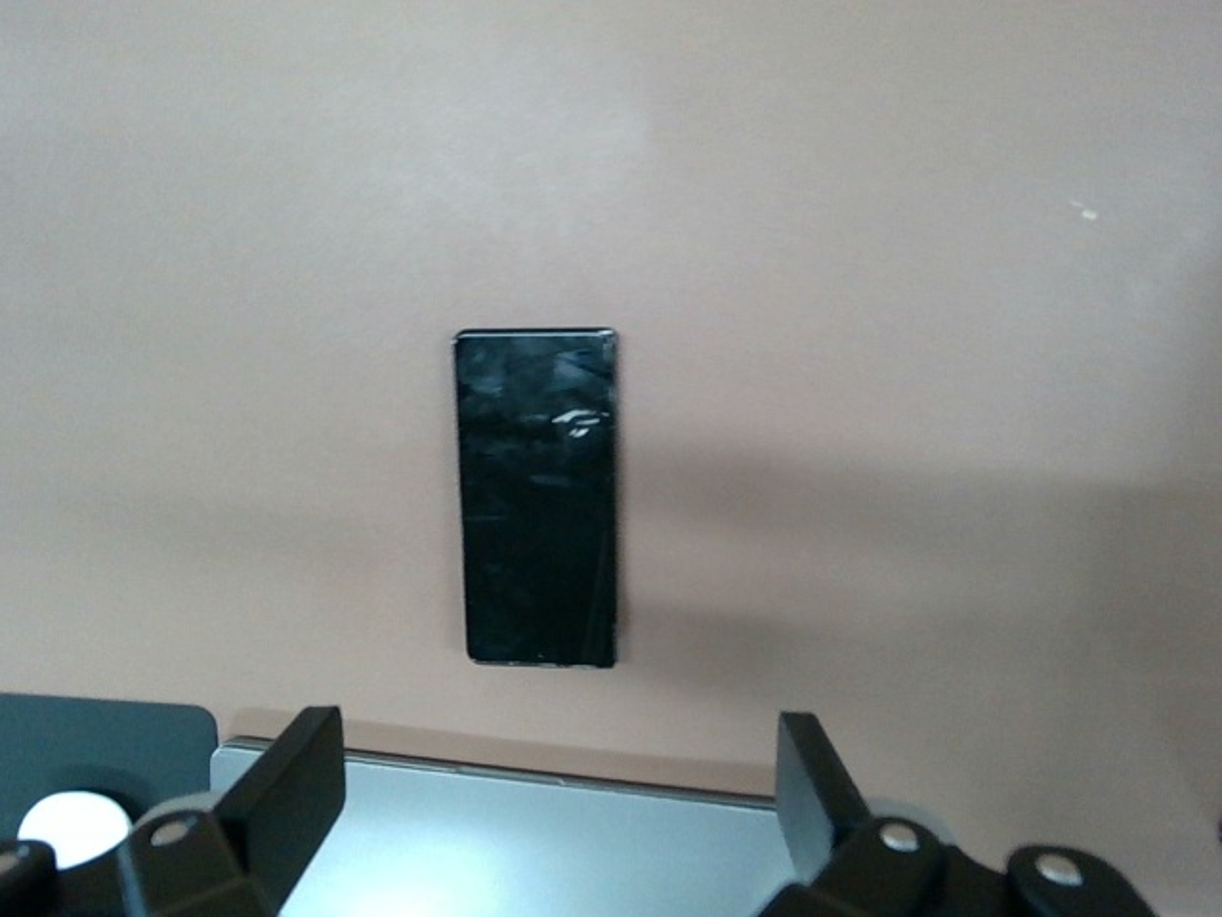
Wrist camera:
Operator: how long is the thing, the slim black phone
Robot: I'd guess 157 millimetres.
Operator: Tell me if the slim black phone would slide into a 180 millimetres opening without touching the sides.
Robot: Yes
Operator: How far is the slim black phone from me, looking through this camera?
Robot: 330 millimetres.
